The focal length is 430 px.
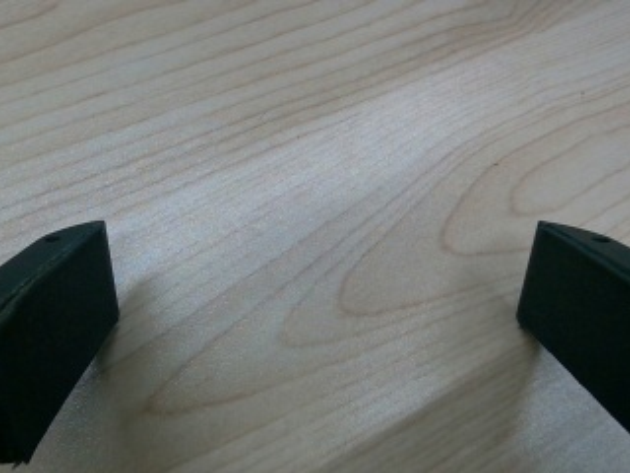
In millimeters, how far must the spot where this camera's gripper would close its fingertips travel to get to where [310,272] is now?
6

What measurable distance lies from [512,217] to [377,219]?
41 mm

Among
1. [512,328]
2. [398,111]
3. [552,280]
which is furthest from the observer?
[398,111]

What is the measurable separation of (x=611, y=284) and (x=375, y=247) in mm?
59

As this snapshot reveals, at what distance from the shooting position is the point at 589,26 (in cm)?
17.0

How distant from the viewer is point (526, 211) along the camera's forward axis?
0.133 m

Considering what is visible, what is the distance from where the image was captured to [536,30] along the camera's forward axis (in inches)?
6.61

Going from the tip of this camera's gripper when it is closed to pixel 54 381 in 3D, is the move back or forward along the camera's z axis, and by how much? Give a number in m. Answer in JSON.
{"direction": "back", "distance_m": 0.045}

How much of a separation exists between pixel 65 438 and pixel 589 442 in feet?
0.411

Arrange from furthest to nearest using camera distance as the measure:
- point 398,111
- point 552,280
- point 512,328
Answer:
point 398,111 > point 512,328 > point 552,280

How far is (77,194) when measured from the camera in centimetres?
12.3

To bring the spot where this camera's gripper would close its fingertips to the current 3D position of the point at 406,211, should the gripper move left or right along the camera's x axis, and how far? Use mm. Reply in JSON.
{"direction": "right", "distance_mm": 26}

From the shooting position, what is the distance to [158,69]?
5.73 inches

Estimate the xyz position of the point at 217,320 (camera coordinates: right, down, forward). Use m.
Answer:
(-0.026, 0.022, 0.111)

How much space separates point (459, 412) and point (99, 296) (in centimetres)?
8.8

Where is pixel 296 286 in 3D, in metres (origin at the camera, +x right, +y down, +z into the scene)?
(-0.005, 0.014, 0.117)

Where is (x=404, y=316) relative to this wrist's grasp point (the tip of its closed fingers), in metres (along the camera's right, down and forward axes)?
(0.023, 0.014, 0.003)

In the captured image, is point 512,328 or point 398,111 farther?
point 398,111

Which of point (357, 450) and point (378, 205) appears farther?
point (378, 205)

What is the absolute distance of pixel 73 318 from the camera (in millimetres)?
75

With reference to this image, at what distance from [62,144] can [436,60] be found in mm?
131

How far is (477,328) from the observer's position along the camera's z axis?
11.7 centimetres

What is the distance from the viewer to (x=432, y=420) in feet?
0.347

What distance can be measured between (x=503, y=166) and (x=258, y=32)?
9.8cm

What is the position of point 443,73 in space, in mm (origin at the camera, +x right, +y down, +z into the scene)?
(45, -58, 155)

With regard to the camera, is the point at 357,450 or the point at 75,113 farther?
the point at 75,113

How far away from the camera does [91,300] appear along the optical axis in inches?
3.18
